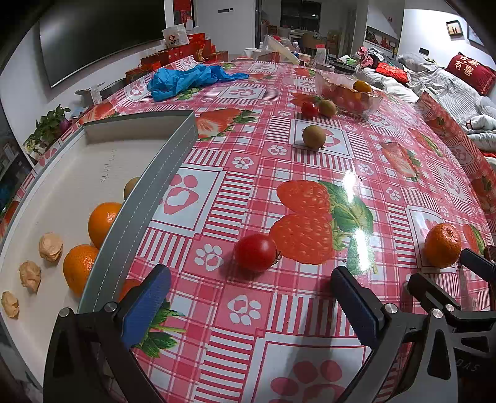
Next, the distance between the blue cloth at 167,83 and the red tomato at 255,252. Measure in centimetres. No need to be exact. approx. 39 cm
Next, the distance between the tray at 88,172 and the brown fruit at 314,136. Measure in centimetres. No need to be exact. approx. 26 cm
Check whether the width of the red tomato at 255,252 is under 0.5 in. no
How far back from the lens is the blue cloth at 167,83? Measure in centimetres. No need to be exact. approx. 30 cm
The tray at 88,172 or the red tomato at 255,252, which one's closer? the red tomato
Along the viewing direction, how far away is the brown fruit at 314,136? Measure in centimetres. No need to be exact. approx. 17 cm
